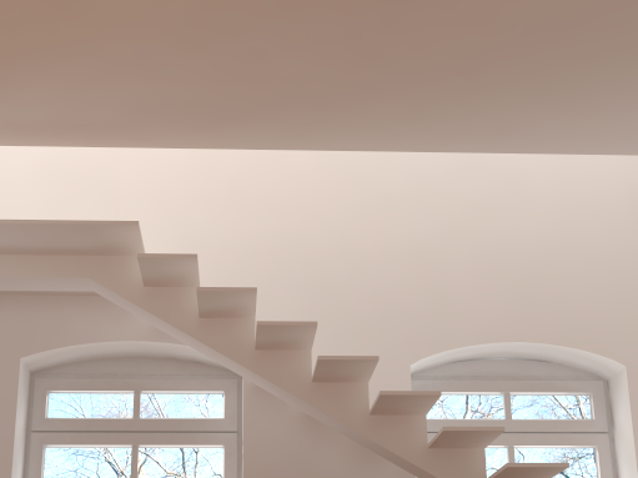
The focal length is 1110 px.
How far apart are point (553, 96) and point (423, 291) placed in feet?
6.16

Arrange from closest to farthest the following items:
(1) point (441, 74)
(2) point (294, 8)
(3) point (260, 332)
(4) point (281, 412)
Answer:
(2) point (294, 8) → (1) point (441, 74) → (3) point (260, 332) → (4) point (281, 412)

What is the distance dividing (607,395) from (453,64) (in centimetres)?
294

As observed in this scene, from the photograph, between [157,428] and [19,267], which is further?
[157,428]

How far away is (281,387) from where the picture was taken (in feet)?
18.9

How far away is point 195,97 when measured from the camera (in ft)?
16.9

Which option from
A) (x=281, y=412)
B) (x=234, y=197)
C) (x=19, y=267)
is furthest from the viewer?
(x=234, y=197)

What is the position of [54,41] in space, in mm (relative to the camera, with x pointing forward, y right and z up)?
(4685, -1116, 830)

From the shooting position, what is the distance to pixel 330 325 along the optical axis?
6.62m

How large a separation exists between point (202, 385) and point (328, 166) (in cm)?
158

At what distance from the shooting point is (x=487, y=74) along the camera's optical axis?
5.00 metres

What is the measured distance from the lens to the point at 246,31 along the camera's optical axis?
4641 mm

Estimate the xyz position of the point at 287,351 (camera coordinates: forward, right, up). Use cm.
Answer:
(585, -17, -60)

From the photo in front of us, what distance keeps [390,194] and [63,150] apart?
206cm

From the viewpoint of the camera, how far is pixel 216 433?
6656 mm

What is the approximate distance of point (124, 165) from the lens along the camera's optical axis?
6.91m

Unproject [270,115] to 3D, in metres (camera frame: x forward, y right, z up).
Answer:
(5.33, -0.23, 0.59)

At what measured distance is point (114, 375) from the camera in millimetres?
6770

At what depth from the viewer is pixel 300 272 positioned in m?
6.73

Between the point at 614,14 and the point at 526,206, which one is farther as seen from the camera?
the point at 526,206

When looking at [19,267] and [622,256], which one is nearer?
[19,267]

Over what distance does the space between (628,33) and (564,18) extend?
32cm

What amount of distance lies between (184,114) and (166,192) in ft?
5.34
